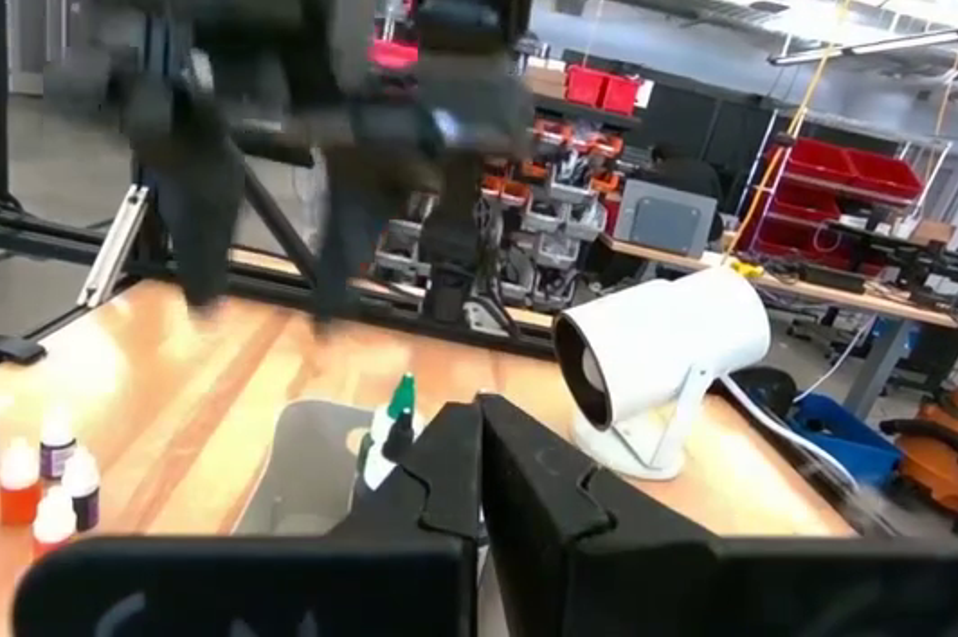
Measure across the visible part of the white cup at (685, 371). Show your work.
True size ≈ 16.3 cm
Opposite edges: (576, 406), (769, 345)
Size in the image = √((769 - 576)² + (406 - 345)²) = 202 px
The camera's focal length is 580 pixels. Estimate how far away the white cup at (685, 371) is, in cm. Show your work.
Distance from the camera = focal length × true size / size in the image = 580 × 16.3 / 202 = 46.8 cm
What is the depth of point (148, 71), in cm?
20.5
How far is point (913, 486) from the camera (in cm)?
226.9
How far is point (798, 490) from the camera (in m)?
0.533
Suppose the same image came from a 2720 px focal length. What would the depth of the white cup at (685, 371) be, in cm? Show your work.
Distance from the camera = focal length × true size / size in the image = 2720 × 16.3 / 202 = 219.5 cm
